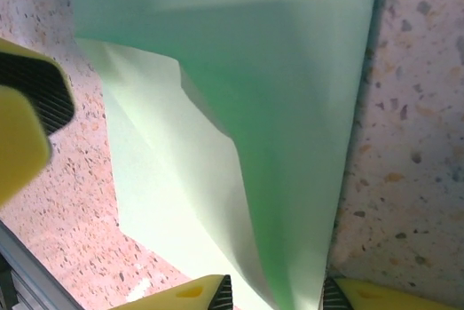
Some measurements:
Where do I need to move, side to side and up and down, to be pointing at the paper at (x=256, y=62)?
0.6 centimeters left, 5.7 centimeters up.

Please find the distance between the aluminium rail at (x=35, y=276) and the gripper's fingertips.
25.6 centimeters.

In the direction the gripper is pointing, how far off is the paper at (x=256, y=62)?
1.5 centimeters.

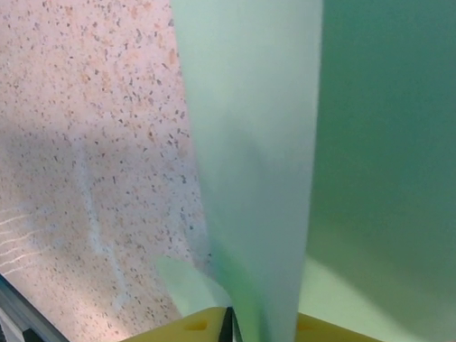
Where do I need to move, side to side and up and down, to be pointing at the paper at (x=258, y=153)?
0.3 centimeters right, 3.5 centimeters up.

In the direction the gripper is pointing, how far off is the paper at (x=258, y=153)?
3.5 centimeters.

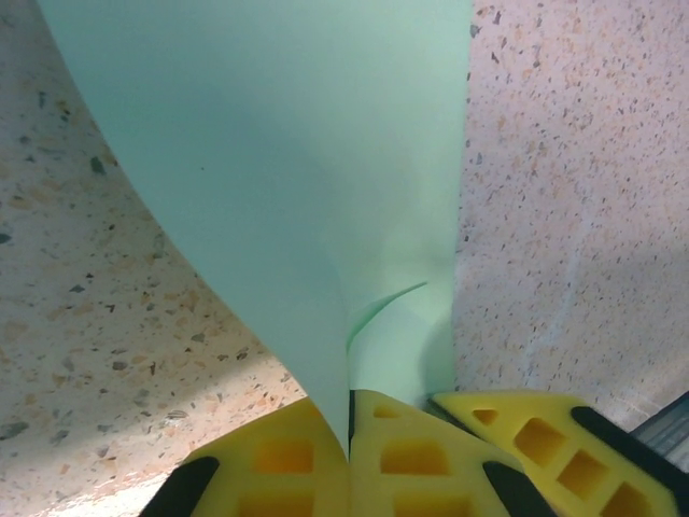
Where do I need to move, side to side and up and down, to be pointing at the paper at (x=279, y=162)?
1.6 centimeters left, 4.9 centimeters up.

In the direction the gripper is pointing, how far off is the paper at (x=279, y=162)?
2.6 centimeters.

